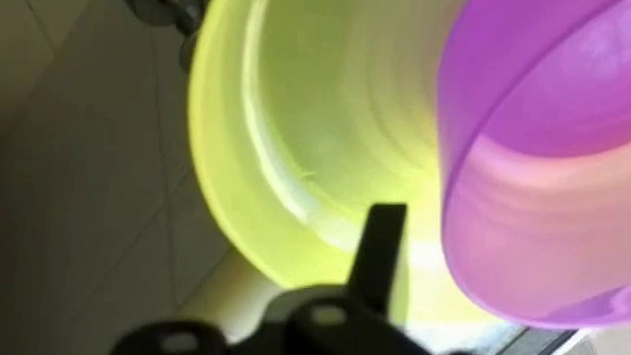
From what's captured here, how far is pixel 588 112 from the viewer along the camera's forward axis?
213 millimetres

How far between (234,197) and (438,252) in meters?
0.07

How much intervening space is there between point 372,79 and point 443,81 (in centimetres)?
1.8

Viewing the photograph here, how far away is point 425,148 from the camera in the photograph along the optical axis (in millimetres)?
220

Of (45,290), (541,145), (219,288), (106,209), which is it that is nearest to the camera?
(541,145)

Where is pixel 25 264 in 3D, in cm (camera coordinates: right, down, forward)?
(-13.6, 4.2, 43.6)

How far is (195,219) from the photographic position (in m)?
0.30

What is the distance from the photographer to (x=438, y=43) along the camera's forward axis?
7.74 inches

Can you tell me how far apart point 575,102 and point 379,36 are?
2.28 inches

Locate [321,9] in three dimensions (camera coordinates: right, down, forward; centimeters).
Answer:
(0.2, -3.7, 18.5)

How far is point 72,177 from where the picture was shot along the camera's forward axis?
42.2cm

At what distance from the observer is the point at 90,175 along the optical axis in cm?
40.0

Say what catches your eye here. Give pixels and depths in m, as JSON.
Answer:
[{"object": "bowl", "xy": [615, 56], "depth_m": 0.202}, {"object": "plate", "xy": [275, 81], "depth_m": 0.197}]

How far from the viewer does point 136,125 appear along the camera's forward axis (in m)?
0.37

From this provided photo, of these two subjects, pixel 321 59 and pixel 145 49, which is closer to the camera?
pixel 321 59

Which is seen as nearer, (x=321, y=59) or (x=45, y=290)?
(x=321, y=59)

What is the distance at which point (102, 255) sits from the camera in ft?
1.17

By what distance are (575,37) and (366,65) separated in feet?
0.17
